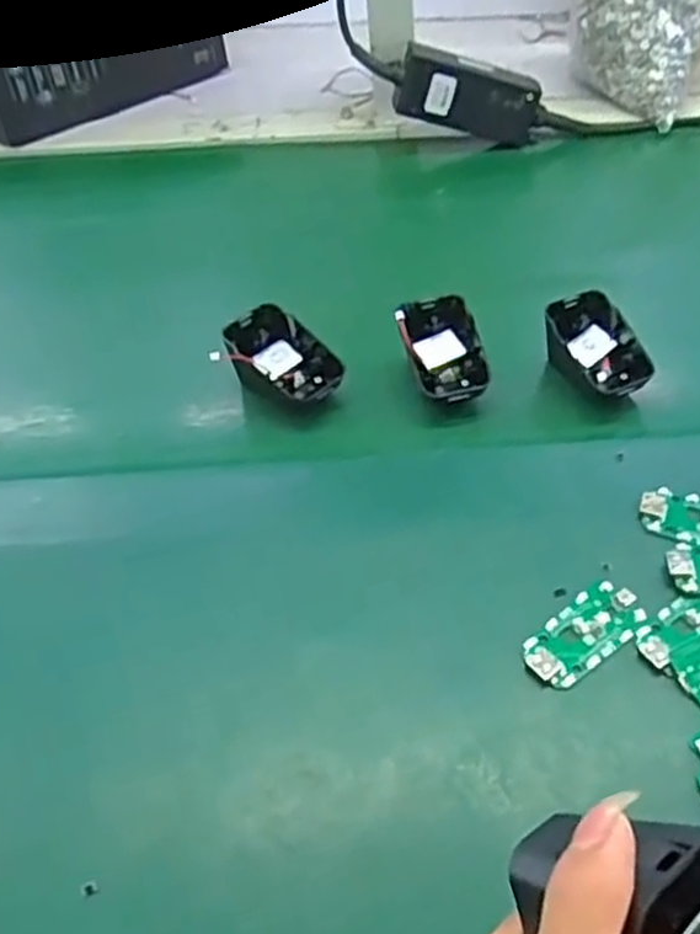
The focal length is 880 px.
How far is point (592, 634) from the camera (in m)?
0.408
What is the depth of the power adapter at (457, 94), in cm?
71.8
